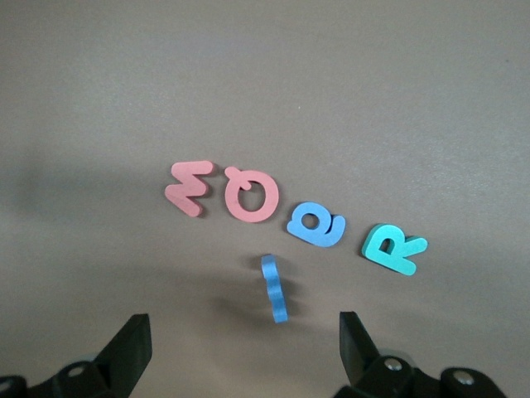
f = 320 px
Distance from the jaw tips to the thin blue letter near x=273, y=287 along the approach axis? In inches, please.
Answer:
0.8 in
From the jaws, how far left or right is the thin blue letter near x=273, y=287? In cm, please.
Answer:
1.5 cm right
